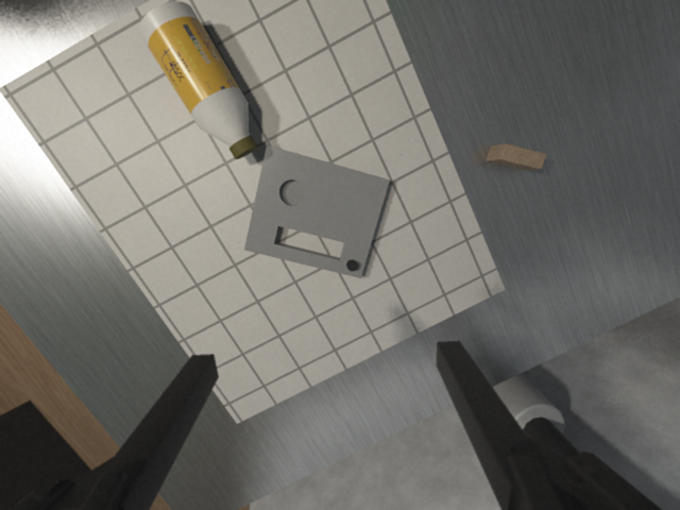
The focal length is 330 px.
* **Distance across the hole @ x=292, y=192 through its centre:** 1.3 inches
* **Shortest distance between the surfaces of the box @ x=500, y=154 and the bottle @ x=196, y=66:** 11.4 inches
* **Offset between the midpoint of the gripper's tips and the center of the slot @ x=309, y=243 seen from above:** 0.6 inches
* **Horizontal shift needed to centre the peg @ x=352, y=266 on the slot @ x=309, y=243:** 2.4 inches
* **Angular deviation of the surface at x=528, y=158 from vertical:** 89 degrees
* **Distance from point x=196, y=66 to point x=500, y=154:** 13.9 inches
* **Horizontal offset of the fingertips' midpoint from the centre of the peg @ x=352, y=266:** 2.2 inches
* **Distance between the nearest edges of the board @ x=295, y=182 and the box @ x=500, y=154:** 5.2 inches
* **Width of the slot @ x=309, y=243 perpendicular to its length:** 1.0 inches
